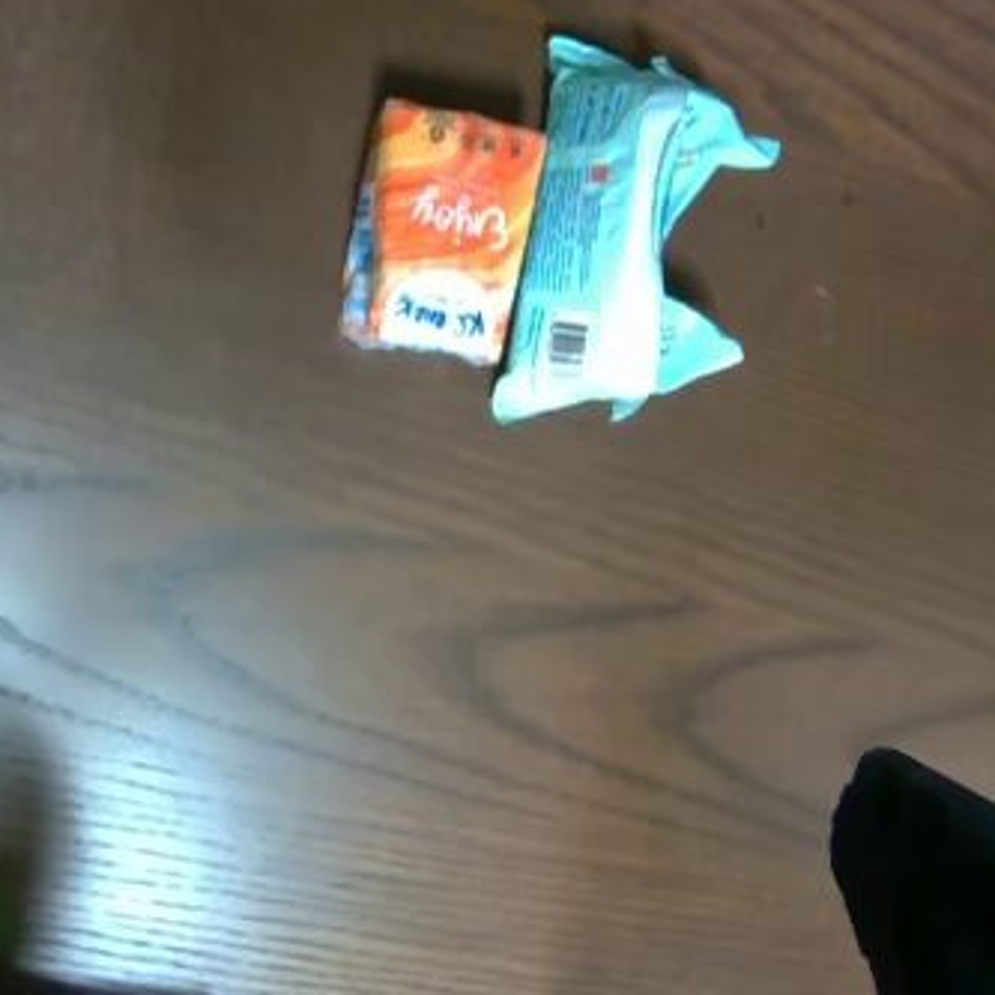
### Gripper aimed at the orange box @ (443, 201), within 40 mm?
Yes

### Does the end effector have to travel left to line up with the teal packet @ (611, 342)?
No

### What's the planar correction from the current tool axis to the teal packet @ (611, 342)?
7.8 cm to the right; 3.2 cm down

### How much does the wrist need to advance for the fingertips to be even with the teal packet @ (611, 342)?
22.8 cm

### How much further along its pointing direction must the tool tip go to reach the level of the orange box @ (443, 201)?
23.0 cm

